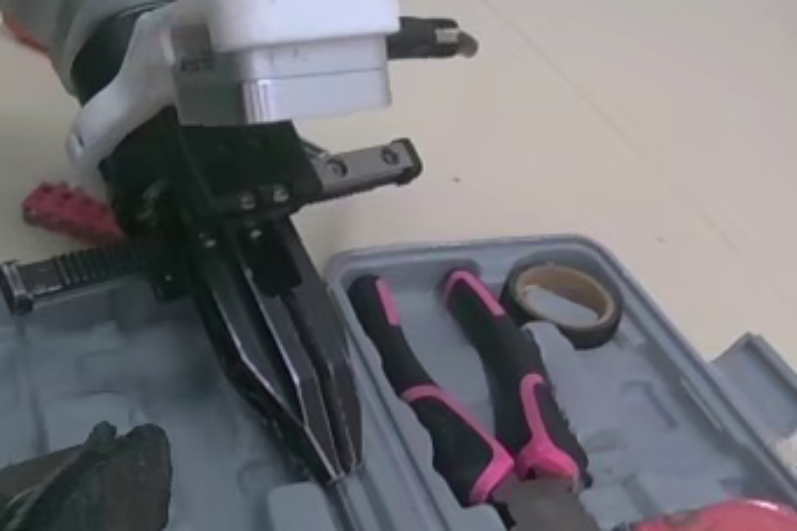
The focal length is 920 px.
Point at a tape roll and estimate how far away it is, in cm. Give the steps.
Pixel: (555, 293)
Endpoints: (511, 276), (617, 324)
Apparent size = √((617 − 511)² + (324 − 276)²) = 116 px
True size ≈ 4.3 cm
Depth = focal length × true size ÷ apparent size = 920 × 4.3 ÷ 116 = 34.1 cm
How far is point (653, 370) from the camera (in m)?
0.323
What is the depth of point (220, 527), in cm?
23.2
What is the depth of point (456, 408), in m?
0.277
